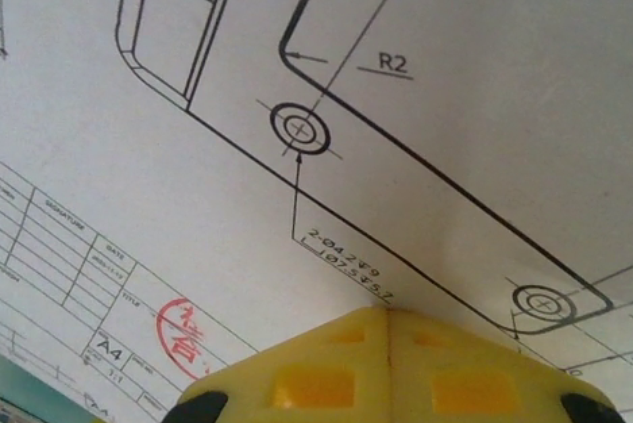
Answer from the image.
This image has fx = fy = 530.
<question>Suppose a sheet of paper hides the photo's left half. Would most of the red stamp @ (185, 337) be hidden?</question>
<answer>Yes.</answer>
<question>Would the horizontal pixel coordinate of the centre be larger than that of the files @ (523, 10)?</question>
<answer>No.</answer>
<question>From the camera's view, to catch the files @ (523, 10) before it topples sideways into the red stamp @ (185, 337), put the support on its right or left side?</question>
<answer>Left.</answer>
